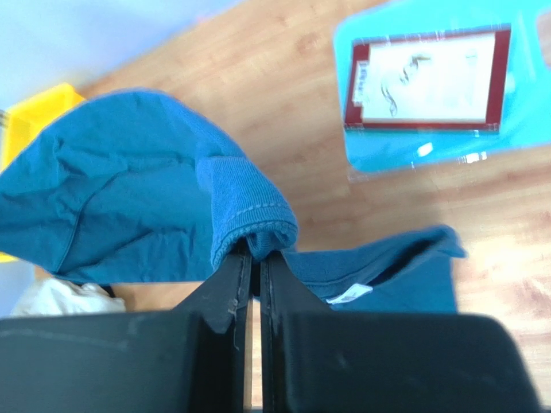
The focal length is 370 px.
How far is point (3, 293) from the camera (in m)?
0.868
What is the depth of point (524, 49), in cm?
45.9
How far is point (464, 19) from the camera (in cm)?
49.7
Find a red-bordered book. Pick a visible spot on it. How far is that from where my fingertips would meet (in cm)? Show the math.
Where the fingertips would meet: pixel (258, 248), depth ≈ 14.9 cm
Red-bordered book: pixel (429, 76), depth ≈ 49.2 cm
Ahead = object depth − fingertip depth = 49.2 − 14.9 = 34.3 cm
Right of the fingertips ≈ 22.7 cm
Down from the fingertips ≈ -19.0 cm
Total distance = √(ahead² + right² + down²) = √(34.3² + 22.7² + (-19.0)²) = 45.3 cm
